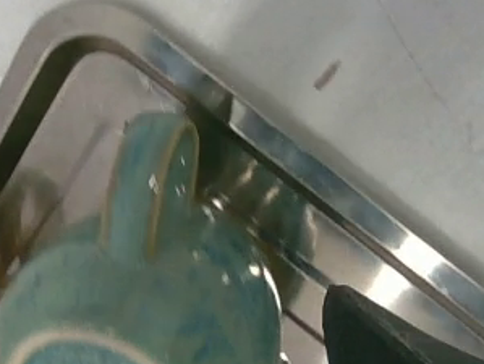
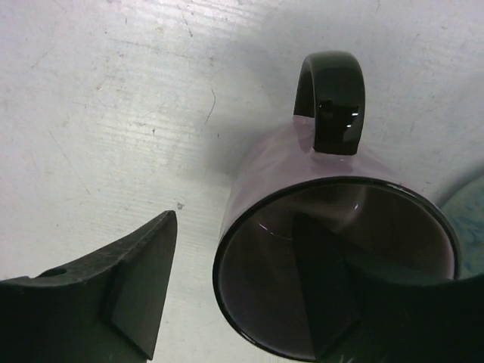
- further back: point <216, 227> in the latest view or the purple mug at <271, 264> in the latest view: Point <216, 227> in the latest view.
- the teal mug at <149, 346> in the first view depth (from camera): 189 mm.
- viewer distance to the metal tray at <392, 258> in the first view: 251 mm.
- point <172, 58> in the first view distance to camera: 238 mm.
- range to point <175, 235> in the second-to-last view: 217 mm.
